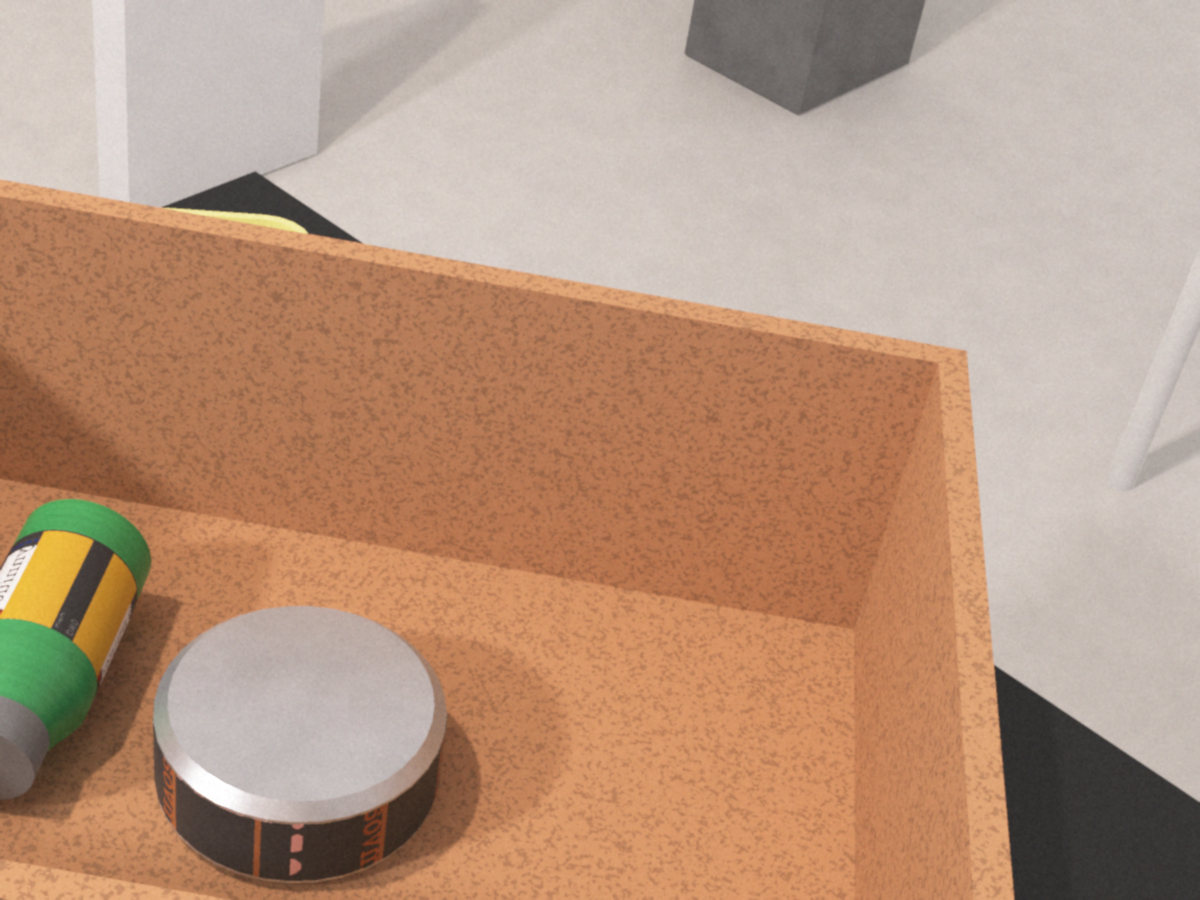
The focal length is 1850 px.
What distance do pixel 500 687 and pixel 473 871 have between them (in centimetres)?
7.5

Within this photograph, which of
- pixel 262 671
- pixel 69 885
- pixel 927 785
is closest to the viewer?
pixel 69 885

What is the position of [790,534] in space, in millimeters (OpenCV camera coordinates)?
(64, 28, 623)

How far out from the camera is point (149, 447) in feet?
2.06

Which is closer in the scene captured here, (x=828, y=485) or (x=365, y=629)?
(x=365, y=629)

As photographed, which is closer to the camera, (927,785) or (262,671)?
(927,785)

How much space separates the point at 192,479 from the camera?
2.088ft

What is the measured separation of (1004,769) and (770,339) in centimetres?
16.5

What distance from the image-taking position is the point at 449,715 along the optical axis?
59.0 cm

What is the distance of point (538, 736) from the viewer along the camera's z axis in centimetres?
58.8

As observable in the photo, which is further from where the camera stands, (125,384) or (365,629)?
(125,384)

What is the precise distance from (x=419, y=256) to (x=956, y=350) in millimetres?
171

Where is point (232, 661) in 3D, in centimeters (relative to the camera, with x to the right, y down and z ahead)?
(-10.9, 6.3, 54.7)

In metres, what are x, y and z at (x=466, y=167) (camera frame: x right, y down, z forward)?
(-0.155, -0.329, 2.150)

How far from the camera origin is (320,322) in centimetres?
59.0

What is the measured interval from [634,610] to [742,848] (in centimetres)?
10.5

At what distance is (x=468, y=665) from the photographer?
1.994ft

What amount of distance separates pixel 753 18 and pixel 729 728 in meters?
1.86

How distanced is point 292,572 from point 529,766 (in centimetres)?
11.3

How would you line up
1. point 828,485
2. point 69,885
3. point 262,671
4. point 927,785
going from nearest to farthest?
point 69,885, point 927,785, point 262,671, point 828,485

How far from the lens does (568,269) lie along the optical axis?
6.610 feet

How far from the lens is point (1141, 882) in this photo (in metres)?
0.58

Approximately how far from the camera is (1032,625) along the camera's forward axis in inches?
65.79
